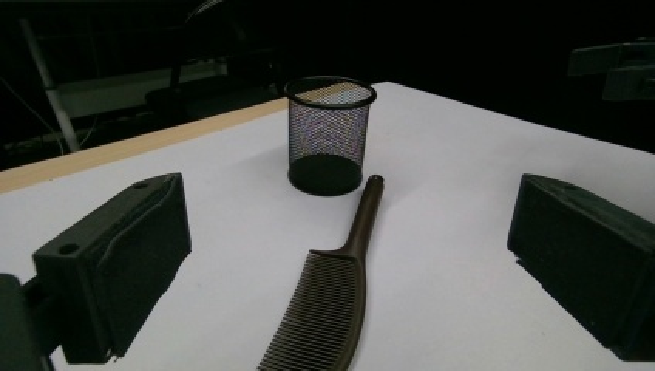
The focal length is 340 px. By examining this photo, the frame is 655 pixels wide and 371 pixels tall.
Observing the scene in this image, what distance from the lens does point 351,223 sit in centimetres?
31.5

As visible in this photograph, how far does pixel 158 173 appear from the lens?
372 mm

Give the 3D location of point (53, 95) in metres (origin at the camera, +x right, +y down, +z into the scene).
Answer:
(-1.091, -0.361, 1.322)

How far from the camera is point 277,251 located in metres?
0.28

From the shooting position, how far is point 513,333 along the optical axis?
22.5cm

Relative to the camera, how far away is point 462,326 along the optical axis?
22.8 cm

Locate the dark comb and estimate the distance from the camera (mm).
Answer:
[325, 303], 228 mm

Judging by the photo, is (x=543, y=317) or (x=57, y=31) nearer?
(x=543, y=317)

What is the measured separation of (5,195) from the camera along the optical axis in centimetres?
32.2

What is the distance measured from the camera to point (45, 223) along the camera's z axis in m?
0.29

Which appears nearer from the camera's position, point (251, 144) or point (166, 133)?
point (251, 144)

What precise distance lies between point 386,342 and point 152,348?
0.479ft

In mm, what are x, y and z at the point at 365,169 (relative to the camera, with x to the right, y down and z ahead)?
(45, -19, 397)

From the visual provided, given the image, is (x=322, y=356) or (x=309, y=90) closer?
(x=322, y=356)

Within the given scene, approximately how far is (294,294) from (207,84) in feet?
4.10

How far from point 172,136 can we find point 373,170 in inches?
11.88

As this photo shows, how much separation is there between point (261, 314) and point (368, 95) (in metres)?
0.23

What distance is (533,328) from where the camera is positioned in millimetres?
229
